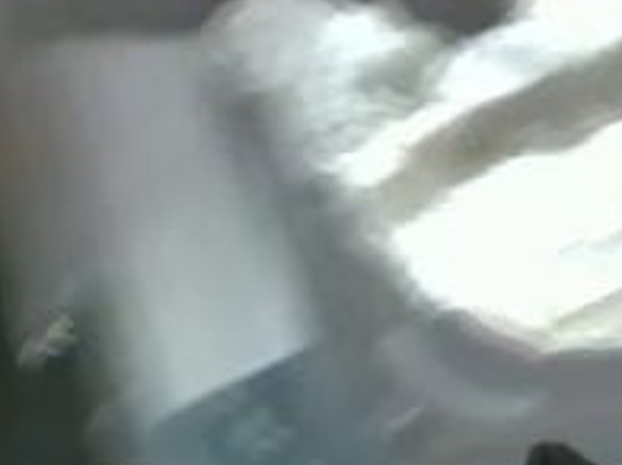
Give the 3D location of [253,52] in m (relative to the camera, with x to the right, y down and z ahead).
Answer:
(-0.015, -0.046, 0.263)

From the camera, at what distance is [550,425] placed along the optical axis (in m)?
0.256

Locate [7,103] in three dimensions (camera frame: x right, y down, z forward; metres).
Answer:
(-0.100, -0.042, 0.329)

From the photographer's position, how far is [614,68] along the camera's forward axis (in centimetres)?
21.6

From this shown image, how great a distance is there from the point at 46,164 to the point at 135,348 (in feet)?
0.218

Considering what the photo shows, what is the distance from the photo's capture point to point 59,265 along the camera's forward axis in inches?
12.58

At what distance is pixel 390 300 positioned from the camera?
26.7 centimetres

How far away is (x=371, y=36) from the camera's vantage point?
234 mm

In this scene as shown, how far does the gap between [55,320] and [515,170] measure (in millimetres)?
165

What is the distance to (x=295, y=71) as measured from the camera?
0.810 ft

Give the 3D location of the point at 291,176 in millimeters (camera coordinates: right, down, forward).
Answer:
(-6, -15, 275)

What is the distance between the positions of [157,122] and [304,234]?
56mm

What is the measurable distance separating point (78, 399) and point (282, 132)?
4.36 inches

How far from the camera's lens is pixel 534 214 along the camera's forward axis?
21.7cm

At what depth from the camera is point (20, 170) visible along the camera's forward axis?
1.078 feet

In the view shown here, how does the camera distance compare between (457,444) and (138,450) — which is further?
(138,450)

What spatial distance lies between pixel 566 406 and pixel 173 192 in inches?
4.53

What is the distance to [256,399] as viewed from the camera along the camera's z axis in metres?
0.273

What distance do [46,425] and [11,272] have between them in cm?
4.9
